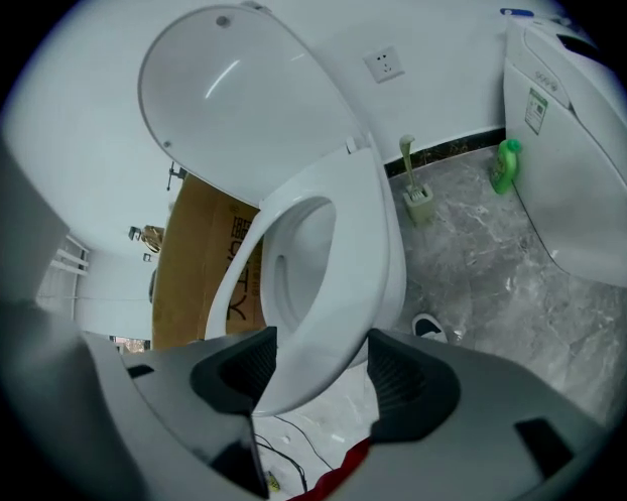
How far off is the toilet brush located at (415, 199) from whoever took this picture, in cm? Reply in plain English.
The depth at the toilet brush located at (415, 199) is 44.6 centimetres.
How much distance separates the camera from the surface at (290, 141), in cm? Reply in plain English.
The z-distance from the camera to the surface at (290, 141) is 25.4 centimetres.
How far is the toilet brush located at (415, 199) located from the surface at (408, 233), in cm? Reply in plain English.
The 3D distance between the toilet brush located at (415, 199) and the surface at (408, 233) comes to 14.2 centimetres.
